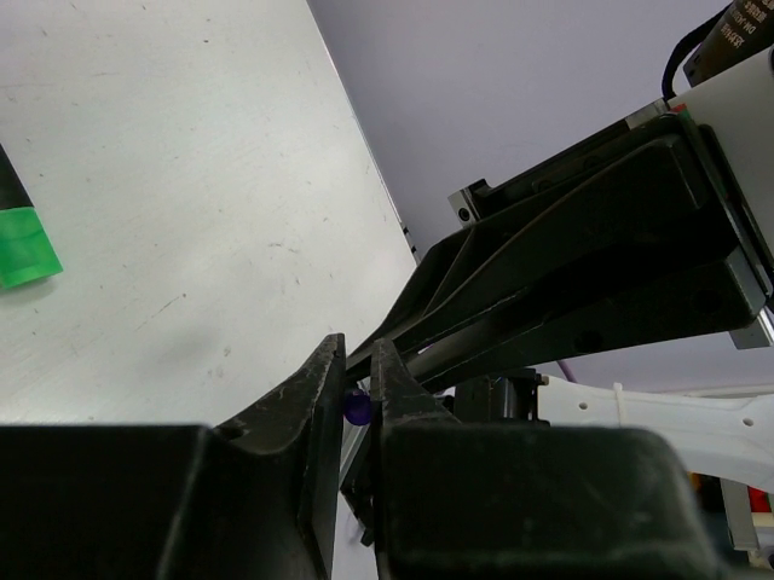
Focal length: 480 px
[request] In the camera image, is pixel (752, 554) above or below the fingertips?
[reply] below
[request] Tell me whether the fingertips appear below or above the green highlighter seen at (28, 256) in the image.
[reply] below
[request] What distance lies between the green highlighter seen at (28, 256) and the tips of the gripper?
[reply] ~0.167 meters
